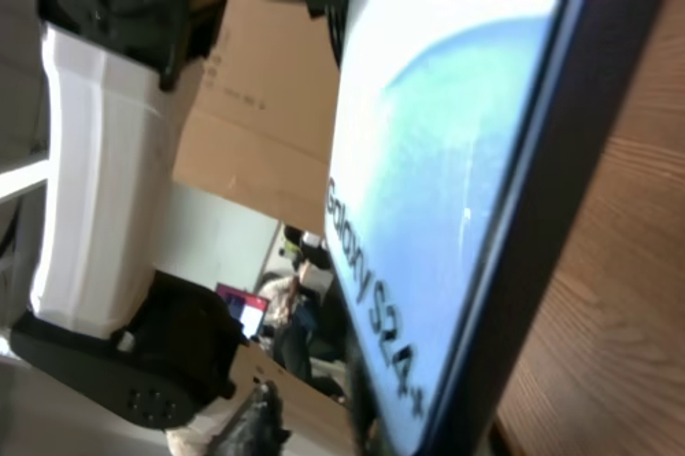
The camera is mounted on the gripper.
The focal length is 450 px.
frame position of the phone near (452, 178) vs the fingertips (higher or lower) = Higher
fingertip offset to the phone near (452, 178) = Right 1 centimeter / up 6 centimeters / back 3 centimeters
